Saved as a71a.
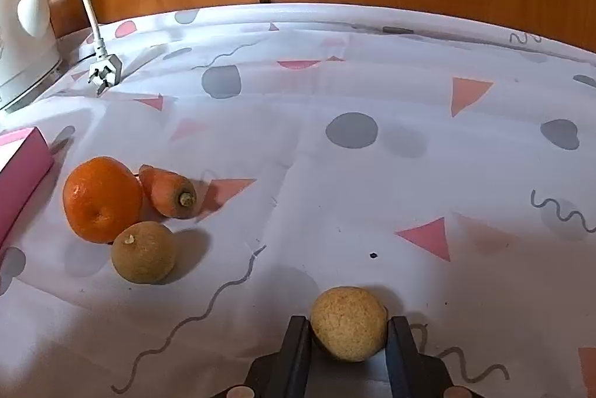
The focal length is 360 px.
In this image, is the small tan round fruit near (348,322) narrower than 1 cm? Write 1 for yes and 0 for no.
0
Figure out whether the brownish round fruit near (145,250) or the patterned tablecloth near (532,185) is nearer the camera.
brownish round fruit
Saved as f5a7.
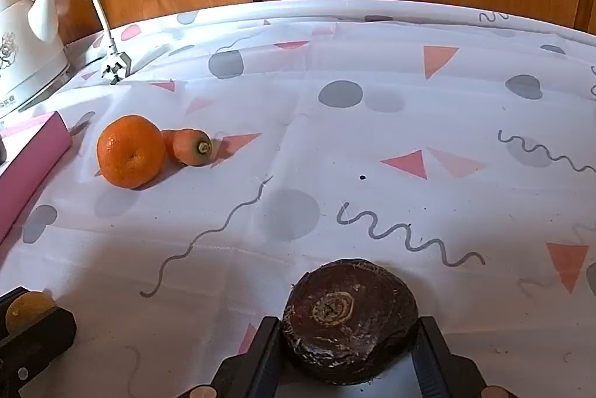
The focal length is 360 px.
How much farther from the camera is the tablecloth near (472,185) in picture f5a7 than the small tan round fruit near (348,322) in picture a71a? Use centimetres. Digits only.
6.6
